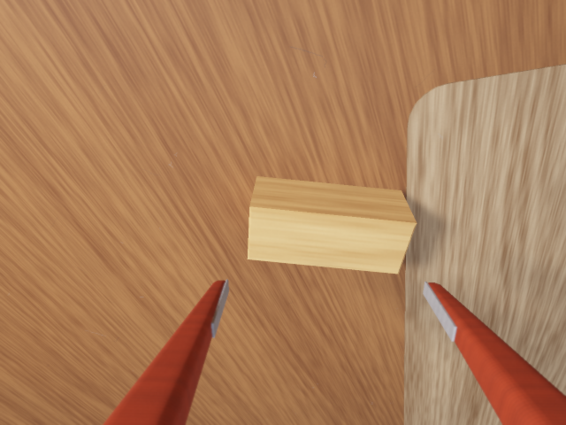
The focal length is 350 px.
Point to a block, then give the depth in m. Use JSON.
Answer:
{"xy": [329, 225], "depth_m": 0.139}

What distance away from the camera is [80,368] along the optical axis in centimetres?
25.0

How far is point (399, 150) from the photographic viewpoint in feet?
0.493

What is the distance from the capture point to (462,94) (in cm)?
13.6

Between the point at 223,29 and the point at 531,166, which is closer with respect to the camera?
the point at 223,29

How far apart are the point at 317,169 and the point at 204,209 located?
58 millimetres

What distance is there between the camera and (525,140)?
144mm

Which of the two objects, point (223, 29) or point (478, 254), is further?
point (478, 254)

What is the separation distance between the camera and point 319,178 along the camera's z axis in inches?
6.27

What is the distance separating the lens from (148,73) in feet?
0.452

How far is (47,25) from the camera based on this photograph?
5.12 inches

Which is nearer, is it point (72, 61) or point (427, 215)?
point (72, 61)

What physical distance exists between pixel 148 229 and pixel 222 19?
10.5 cm

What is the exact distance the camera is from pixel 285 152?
153 mm

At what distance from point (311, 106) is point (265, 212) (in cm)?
4.7

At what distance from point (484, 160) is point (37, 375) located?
318 mm

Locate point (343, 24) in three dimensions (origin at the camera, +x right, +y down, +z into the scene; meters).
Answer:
(0.022, -0.067, 0.125)

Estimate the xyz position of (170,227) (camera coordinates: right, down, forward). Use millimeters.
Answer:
(-57, 7, 178)
